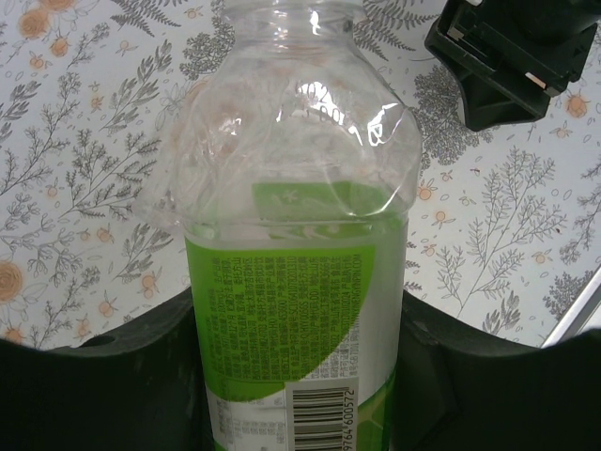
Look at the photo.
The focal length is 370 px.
Would the black block seen at 512,52 mostly fit inside a crop of the image's left half?
[A] no
[B] yes
Answer: A
If a vertical line through the gripper splits the frame and I delete the piece lacking the black block seen at 512,52, is it the right or left piece that gets deleted?
[A] left
[B] right
Answer: A
